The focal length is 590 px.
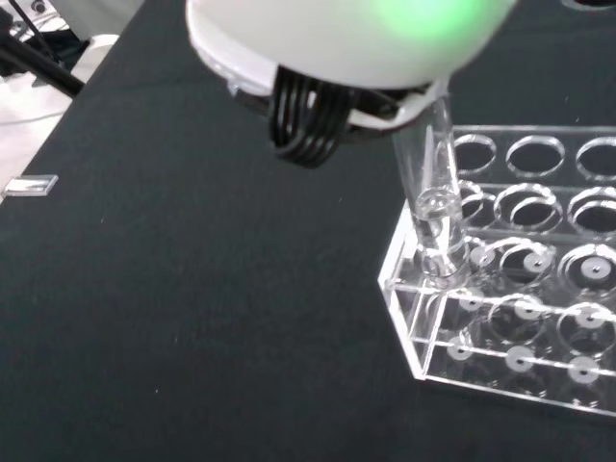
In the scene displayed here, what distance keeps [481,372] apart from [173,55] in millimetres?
377

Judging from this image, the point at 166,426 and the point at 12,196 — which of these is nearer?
the point at 166,426

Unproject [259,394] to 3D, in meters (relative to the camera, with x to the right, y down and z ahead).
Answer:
(-0.024, 0.075, 0.274)

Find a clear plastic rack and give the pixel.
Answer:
(520,322)

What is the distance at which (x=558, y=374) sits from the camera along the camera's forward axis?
0.775 ft

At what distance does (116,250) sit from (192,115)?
0.125 metres

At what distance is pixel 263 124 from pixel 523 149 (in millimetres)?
171

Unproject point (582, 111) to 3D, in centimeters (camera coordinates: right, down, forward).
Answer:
(14.8, -6.6, 32.3)

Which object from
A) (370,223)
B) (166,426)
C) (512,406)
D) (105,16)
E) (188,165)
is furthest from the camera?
(105,16)

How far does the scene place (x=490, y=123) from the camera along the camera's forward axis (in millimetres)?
338

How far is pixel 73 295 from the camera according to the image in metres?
0.351

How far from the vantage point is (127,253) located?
360 mm

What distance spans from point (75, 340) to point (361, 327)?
16.2 cm

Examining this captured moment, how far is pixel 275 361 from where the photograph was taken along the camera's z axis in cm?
28.2

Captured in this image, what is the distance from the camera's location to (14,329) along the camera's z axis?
34.8 cm

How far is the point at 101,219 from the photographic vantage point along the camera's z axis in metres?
0.388

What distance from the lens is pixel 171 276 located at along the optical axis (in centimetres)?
33.7

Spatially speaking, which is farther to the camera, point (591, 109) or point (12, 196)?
point (12, 196)

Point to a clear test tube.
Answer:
(431, 192)
